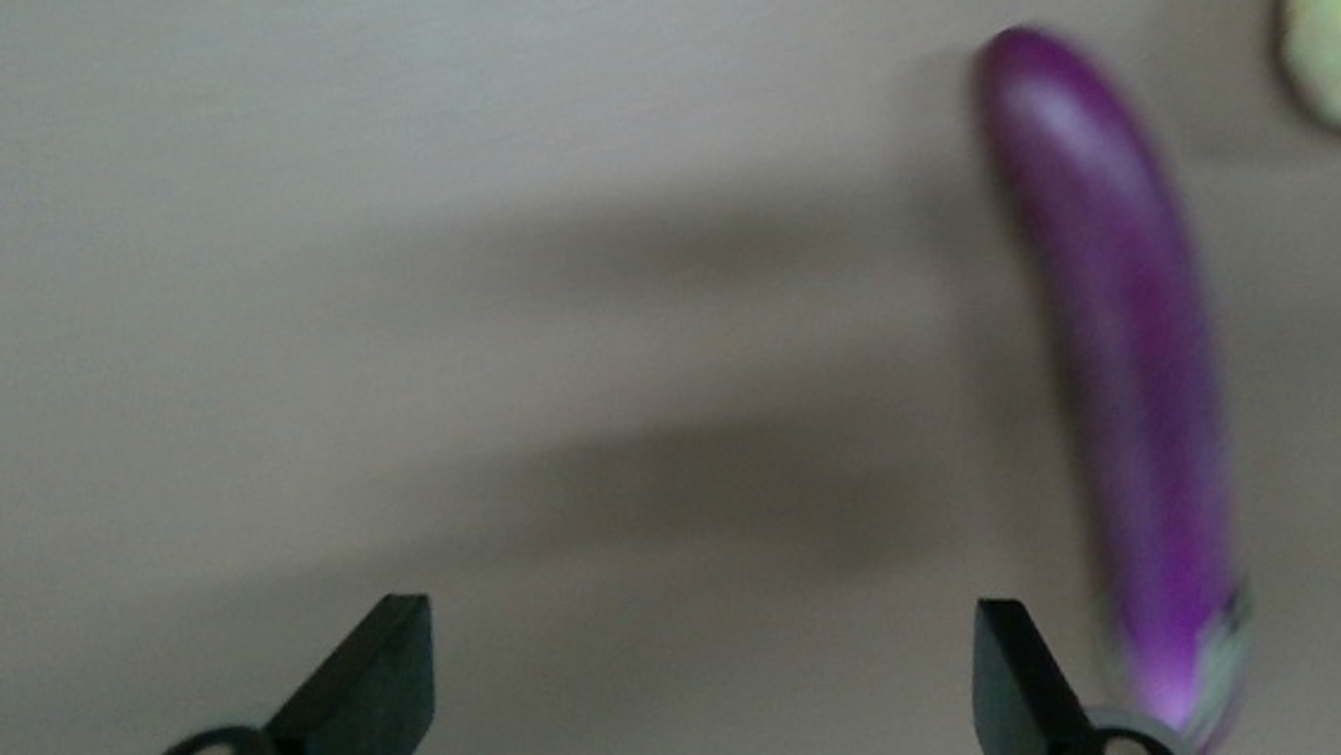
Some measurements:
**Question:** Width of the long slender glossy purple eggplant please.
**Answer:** Around 3.9 cm.

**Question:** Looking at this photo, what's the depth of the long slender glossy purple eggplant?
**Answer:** Around 24.3 cm.

